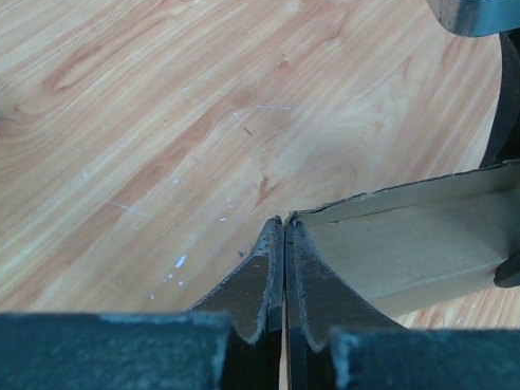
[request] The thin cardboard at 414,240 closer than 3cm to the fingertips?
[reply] no
